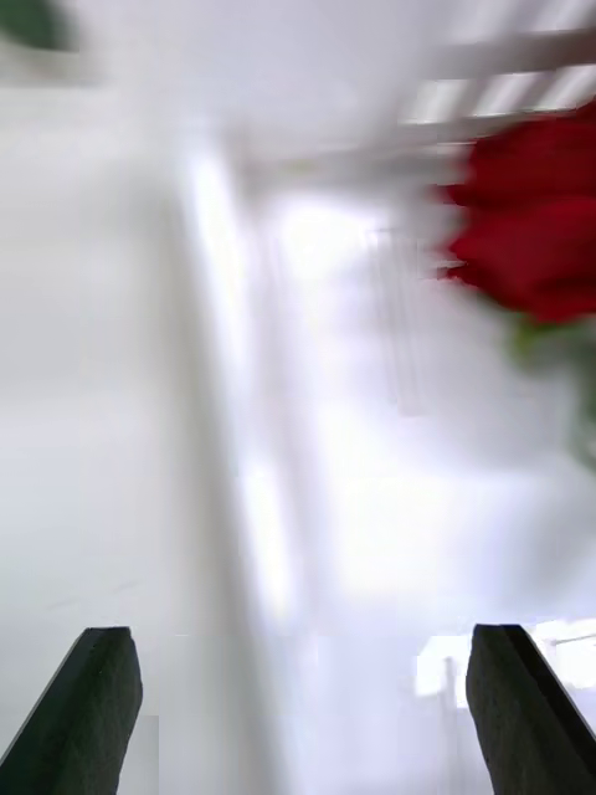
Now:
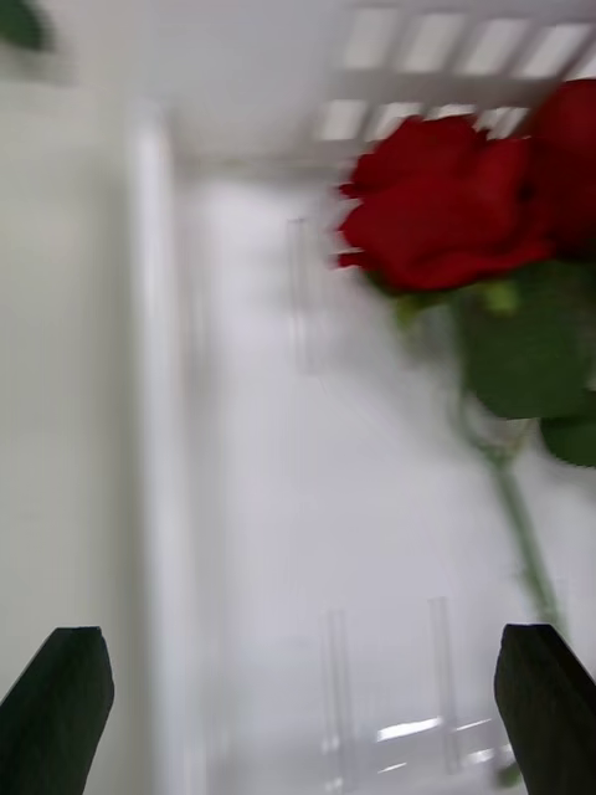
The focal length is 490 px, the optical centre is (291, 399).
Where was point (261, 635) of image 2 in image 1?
[390, 682]
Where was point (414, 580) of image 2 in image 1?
[546, 621]
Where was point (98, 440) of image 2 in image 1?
[208, 500]
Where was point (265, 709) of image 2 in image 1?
[397, 749]
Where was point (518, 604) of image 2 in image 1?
out of view
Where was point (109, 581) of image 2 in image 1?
[235, 639]
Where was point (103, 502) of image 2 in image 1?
[220, 563]
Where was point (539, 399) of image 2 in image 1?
out of view
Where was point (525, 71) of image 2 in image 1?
out of view
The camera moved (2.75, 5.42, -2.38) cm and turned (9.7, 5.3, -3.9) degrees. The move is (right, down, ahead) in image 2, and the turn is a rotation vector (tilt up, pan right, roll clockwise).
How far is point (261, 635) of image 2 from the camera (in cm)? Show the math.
Match in image 1: (390, 682)
Lens distortion: small
Without the rotation = (390, 682) rotated by (-9.7, -5.3, 3.9) degrees = (328, 806)
Shift in y = 806 - 635 = 171 px
Pixels from centre = 806 - 399 = 407 px
Depth = (focal length * move down - pixels from centre * move ahead) / shift = (490 * 5.42 - 407 * (-2.38)) / 171 = (2655.8 - (-968.66)) / 171 = 3624.46 / 171 = 21.2 cm
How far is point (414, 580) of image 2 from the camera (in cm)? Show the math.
Match in image 1: (546, 621)
Lens distortion: small
Without the rotation = (546, 621) rotated by (-9.7, -5.3, 3.9) degrees = (494, 735)
Shift in y = 735 - 580 = 155 px
Pixels from centre = 735 - 399 = 336 px
Depth = (focal length * move down - pixels from centre * move ahead) / shift = (490 * 5.42 - 336 * (-2.38)) / 155 = (2655.8 - (-799.68)) / 155 = 3455.48 / 155 = 22.3 cm
